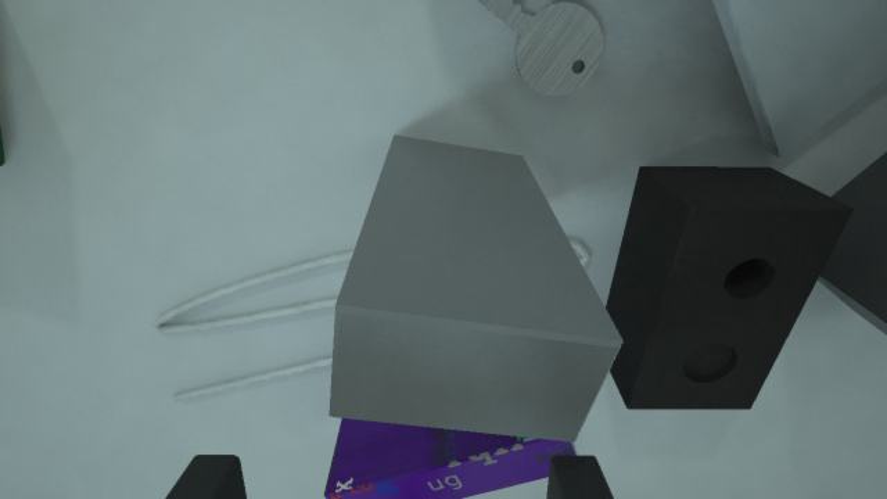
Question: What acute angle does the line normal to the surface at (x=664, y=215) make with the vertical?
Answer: 90°

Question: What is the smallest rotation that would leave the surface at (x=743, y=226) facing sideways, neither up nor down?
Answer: 90°

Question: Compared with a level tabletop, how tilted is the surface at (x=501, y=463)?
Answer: 0°

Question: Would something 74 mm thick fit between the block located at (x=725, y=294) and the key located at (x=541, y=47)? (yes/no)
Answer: no

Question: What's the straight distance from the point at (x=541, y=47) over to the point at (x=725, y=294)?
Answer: 95 mm

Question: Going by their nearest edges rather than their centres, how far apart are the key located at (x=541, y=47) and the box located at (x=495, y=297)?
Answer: 21 mm

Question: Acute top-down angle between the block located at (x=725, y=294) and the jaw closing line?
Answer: 90°

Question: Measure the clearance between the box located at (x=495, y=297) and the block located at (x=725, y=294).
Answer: 42 mm

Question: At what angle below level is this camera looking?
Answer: 61°

